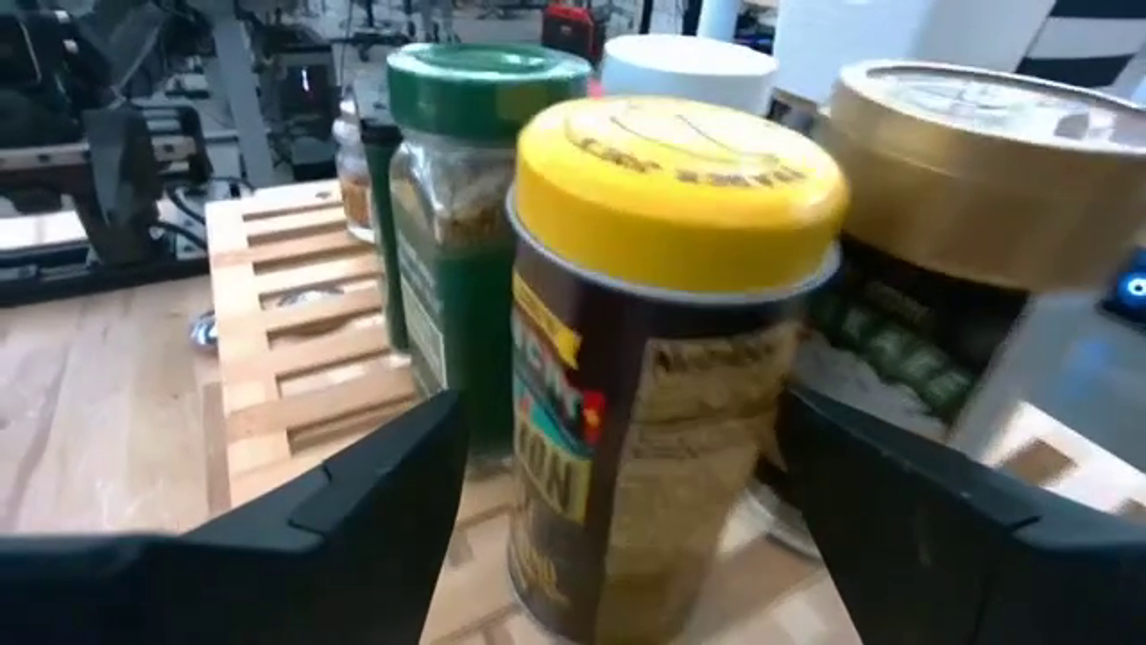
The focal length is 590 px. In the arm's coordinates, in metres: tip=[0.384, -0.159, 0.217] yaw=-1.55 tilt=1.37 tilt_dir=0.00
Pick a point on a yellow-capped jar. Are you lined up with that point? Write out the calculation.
Yellow-capped jar: at (667, 361)
Going straight down, the gripper lands at: (628, 421)
Offset right in the picture ≈ 0.001 m
Offset up in the picture ≈ -0.017 m (measured parallel to the ground, though from here the point appears above the landing spot)
Picture right, in the arm's axes = (cos(yaw), sin(yaw)) = (cos(-1.55), sin(-1.55)) = (0.021, -1.000)
Picture up, in the arm's axes = (-sin(yaw), cos(yaw)) = (1.000, 0.021)
Move = offset right · picture right + offset up · picture up = 0.001 · (0.021, -1.000) + (-0.017) · (1.000, 0.021) = (-0.017, -0.001) m
Goal = tip + move = (0.384, -0.159) + (-0.017, -0.001) = (0.367, -0.160) m
Length of the move = √((-0.017)² + (-0.001)²) = 0.017 m
Lined up (within 0.02 m)? 0.017 < 0.02, so yes
